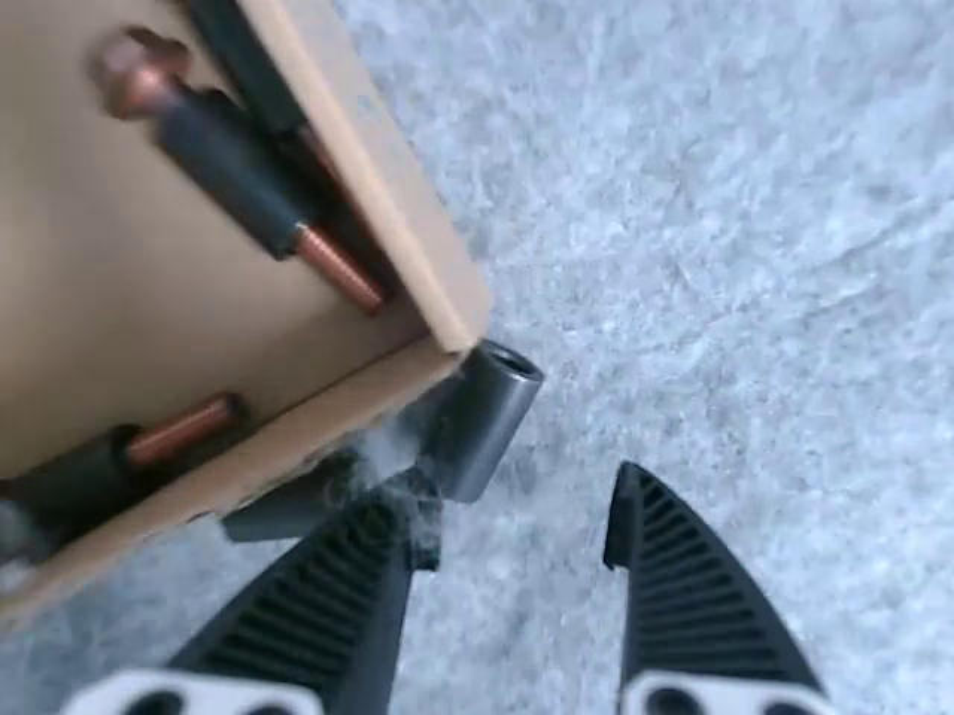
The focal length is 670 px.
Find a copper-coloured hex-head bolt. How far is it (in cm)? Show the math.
Location: (137, 70)
Endpoints: (117, 117), (153, 33)
Apparent size = sqrt((153 - 117)**2 + (117 - 33)**2) = 91 px
Actual size ~ 1.9 cm
Distance = focal length * actual size / apparent size = 670 * 1.9 / 91 = 14.0 cm
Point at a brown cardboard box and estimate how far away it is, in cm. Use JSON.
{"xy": [143, 306], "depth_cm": 16.6}
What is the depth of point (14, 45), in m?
0.154
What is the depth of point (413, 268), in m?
0.105
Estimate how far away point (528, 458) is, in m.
0.165
